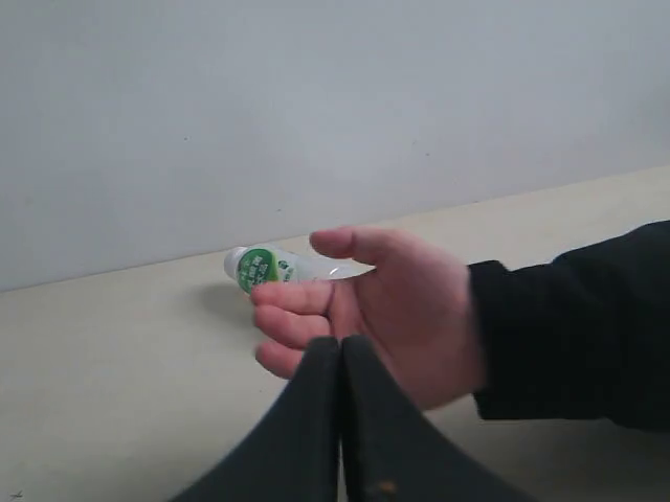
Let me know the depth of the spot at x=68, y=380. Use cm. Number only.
51.9

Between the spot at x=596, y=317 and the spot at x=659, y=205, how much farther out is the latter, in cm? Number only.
34.5

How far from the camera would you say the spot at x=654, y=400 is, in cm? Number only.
23.7

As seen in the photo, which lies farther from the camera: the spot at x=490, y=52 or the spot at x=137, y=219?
spot at x=137, y=219

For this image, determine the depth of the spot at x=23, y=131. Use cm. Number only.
64.5

